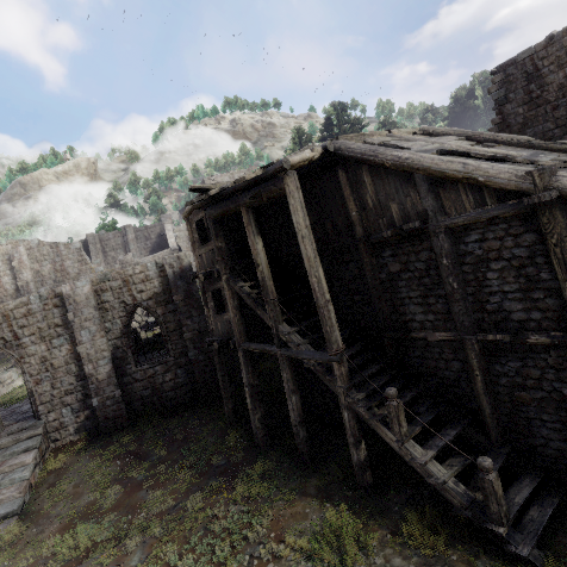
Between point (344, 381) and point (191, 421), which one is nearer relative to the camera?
point (344, 381)

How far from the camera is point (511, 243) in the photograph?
8.85 meters

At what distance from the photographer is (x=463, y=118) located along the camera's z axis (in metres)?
61.9

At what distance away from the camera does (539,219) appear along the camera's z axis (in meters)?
8.28

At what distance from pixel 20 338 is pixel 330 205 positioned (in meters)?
16.0

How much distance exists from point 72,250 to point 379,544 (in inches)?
1425

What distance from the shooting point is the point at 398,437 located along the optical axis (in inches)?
388

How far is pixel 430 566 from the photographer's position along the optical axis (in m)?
8.72

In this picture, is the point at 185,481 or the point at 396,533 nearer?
the point at 396,533

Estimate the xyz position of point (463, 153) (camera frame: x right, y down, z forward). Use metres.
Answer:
(4.37, -3.23, 9.43)

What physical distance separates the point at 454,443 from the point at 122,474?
1239cm

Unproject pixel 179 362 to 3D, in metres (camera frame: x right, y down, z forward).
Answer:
(-5.45, 3.99, 19.77)

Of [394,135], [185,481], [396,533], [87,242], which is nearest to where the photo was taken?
[396,533]

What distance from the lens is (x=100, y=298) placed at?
18.6 metres

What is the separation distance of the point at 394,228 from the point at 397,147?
3.00m

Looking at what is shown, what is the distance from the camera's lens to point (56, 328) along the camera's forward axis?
1810 cm

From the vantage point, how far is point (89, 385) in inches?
723

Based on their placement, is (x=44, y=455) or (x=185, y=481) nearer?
(x=185, y=481)

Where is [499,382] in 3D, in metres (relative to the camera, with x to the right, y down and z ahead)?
(5.11, 2.30, 9.89)

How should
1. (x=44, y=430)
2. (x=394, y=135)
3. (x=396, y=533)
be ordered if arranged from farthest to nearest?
(x=44, y=430), (x=394, y=135), (x=396, y=533)

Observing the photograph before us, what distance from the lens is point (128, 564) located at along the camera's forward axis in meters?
10.7

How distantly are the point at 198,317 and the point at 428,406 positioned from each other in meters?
12.0

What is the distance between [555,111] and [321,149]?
1464cm
